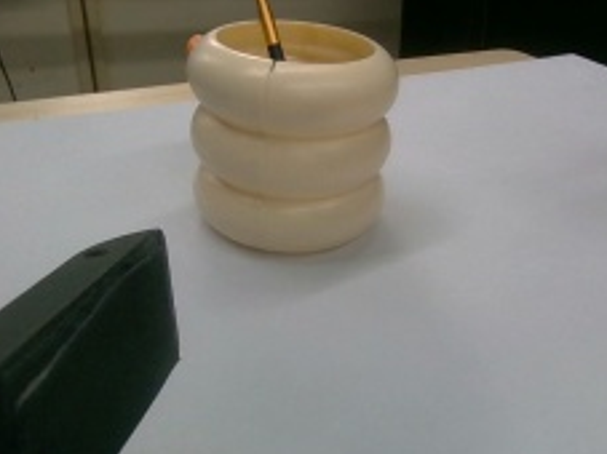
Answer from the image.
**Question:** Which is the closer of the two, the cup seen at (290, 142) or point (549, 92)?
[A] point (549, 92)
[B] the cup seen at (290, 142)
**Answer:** B

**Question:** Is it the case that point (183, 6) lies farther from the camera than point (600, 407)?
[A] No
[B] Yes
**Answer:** B

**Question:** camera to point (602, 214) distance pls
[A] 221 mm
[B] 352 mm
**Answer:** B

